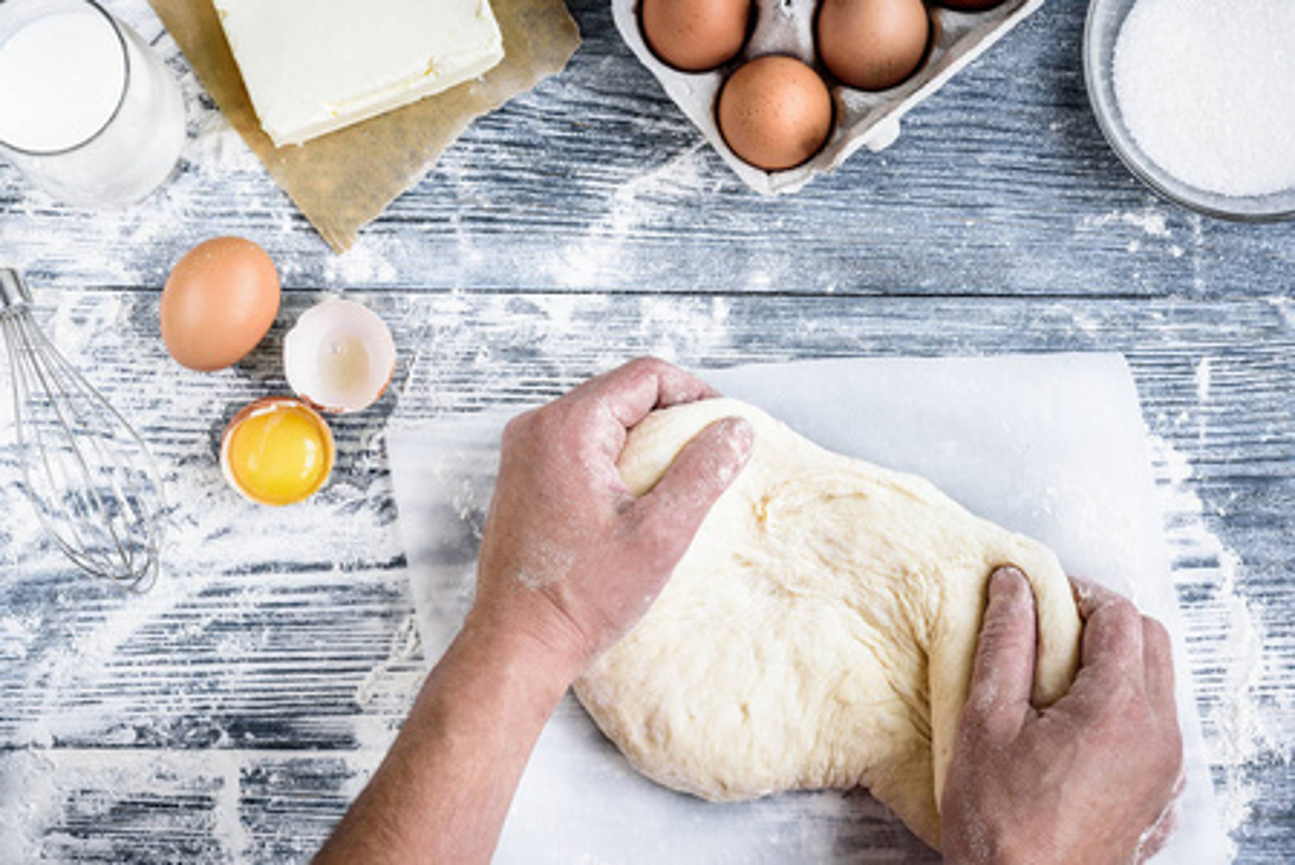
> What would you say the width of the cracked egg shell at <338, 356> is? No need to be exact. Tell me briefly.
Close to 4 cm.
> depth of the cracked egg shell at <338, 356>
No need to be exact. Tell me briefly.
The camera is 67 cm from the cracked egg shell at <338, 356>.
> Say the depth of the dough at <814, 627>. No need to be exact. Tell me briefly.
Roughly 62 cm from the viewpoint.
> Set the gripper width for the brown egg at <217, 304>: how wide is it? No need to be exact. Tell me briefly.
I'd estimate 4 cm.
> In the actual world, the dough at <814, 627> is how far from the brown egg at <217, 304>? No need to be exact. Tell me briefly.
Roughly 26 cm in a straight line.
